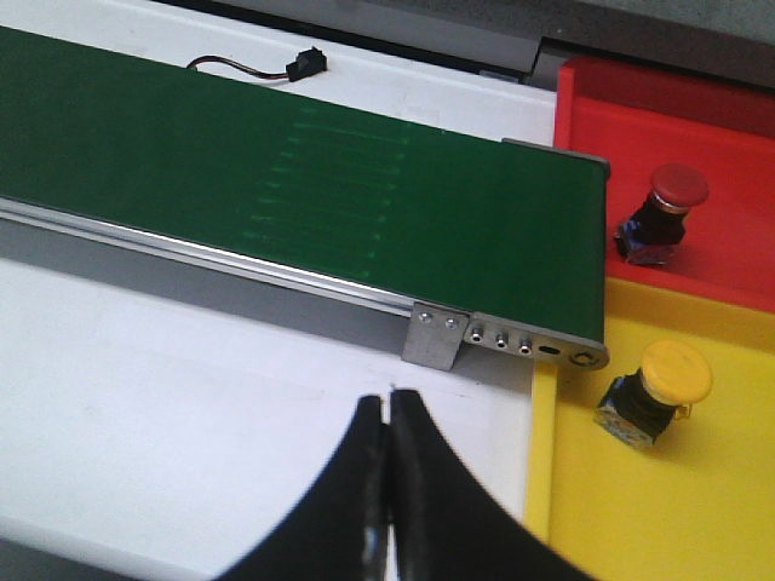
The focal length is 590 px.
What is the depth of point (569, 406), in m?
0.384
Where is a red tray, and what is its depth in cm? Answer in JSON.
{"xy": [642, 118], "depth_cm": 56.0}
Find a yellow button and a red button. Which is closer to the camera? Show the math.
Yellow button: pixel (676, 372), depth ≈ 31.8 cm
Red button: pixel (679, 184), depth ≈ 40.0 cm
Depths: 31.8 < 40.0
Answer: yellow button
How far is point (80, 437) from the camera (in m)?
0.351
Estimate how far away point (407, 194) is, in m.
0.388
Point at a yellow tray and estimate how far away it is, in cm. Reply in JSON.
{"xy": [682, 508], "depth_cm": 35.3}
